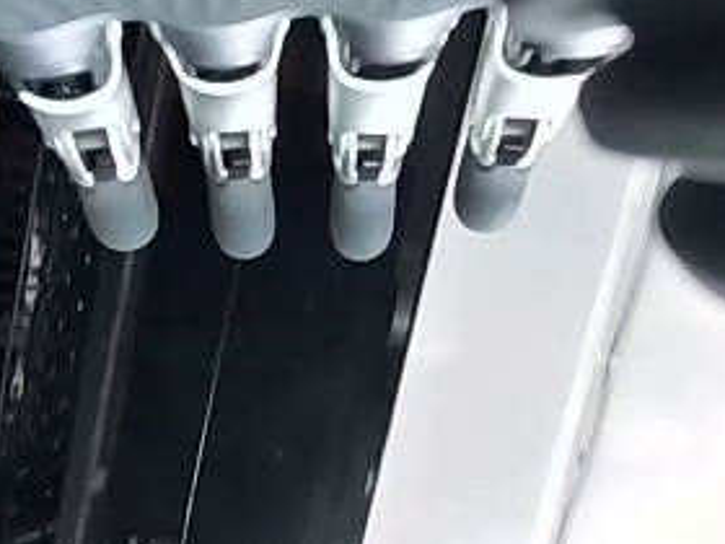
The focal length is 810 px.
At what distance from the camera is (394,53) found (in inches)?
4.74

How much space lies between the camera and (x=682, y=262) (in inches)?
3.23

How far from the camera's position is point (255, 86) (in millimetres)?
141

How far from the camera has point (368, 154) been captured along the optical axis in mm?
152
